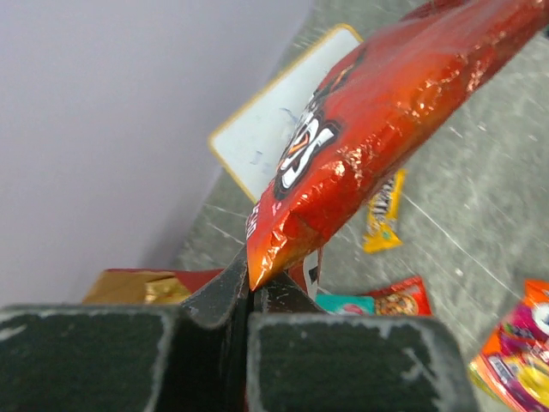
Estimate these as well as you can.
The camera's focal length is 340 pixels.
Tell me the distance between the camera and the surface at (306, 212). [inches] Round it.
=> 4
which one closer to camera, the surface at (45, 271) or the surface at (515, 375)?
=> surface at (515, 375)
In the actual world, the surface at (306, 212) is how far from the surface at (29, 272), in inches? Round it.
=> 22
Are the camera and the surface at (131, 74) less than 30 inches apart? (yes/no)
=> yes
